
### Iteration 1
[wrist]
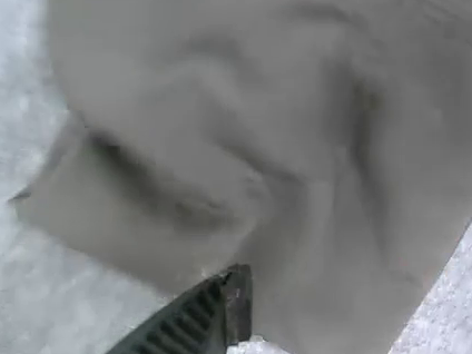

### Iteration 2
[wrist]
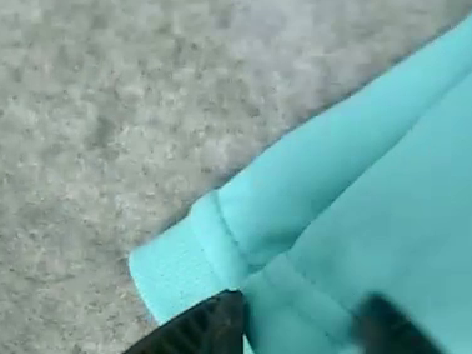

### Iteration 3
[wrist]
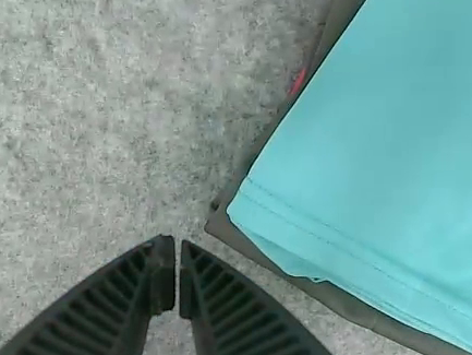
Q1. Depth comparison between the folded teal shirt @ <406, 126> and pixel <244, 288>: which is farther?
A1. folded teal shirt @ <406, 126>

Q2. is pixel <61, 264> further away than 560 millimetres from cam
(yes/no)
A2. no

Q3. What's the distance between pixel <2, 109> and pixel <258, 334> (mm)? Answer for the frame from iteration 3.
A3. 196

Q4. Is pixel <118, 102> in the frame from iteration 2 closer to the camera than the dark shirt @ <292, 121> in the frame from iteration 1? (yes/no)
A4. yes

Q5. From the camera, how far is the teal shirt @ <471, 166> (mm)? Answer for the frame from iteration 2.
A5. 127

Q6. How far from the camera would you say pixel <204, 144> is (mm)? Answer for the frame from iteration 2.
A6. 143

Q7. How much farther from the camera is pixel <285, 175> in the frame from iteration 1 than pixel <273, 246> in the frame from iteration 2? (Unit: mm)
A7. 82

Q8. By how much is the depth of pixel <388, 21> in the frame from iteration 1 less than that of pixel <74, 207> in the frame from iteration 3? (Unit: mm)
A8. 57

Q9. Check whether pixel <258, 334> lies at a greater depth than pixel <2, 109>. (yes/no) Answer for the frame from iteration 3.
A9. no

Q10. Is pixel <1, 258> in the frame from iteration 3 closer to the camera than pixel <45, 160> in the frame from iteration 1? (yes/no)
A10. no

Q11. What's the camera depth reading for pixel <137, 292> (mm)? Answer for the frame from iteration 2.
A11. 157

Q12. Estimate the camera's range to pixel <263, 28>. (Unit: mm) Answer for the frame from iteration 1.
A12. 199

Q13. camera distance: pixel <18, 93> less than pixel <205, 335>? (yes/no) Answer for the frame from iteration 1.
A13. no

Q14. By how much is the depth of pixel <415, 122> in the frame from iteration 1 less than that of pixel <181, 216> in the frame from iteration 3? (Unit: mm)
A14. 54

